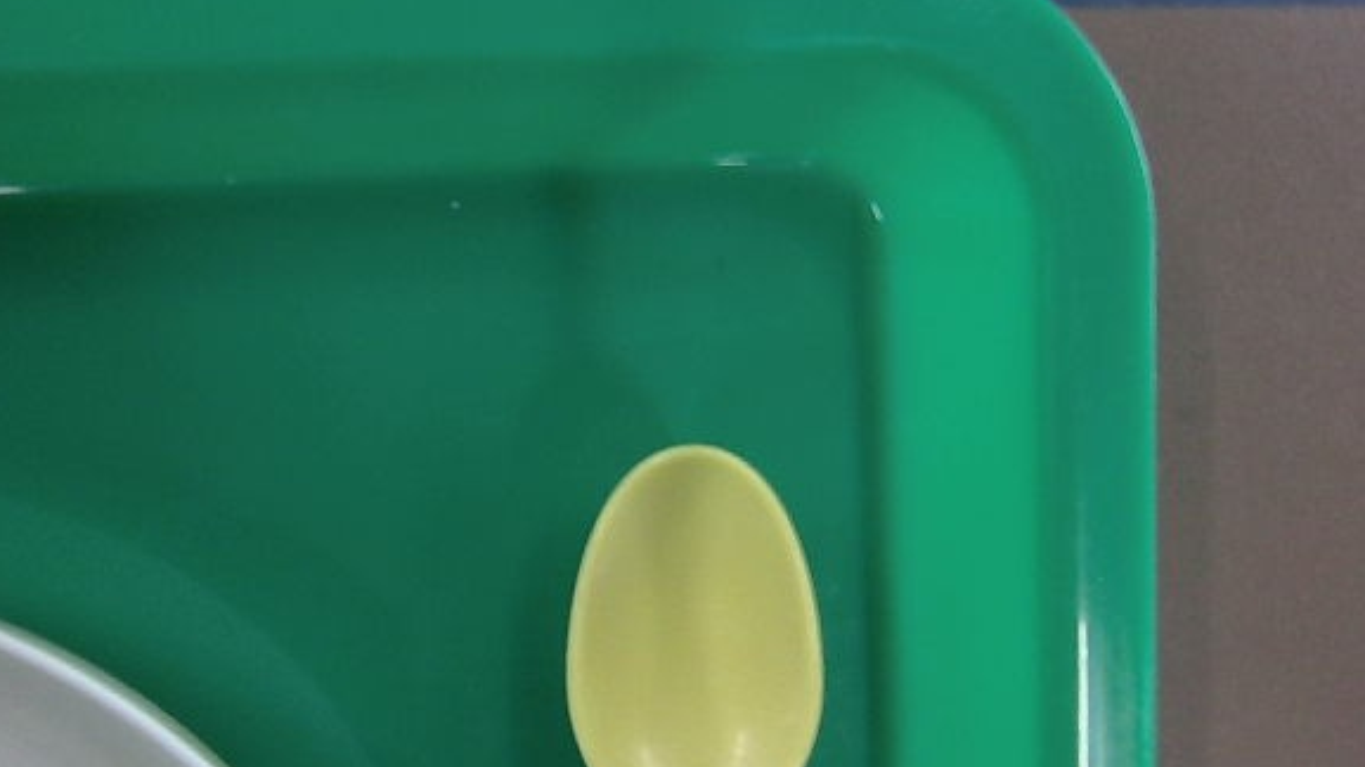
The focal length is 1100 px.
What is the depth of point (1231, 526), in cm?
17.7
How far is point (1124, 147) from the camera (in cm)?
13.3
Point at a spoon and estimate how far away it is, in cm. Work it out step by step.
Location: (696, 678)
Edge pixels: (568, 691), (822, 691)
Span in the image = 822 - 568 = 254 px
True span ~ 3.3 cm
Distance from the camera = focal length * true span / span in the image = 1100 * 3.3 / 254 = 14.3 cm
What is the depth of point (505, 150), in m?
0.153
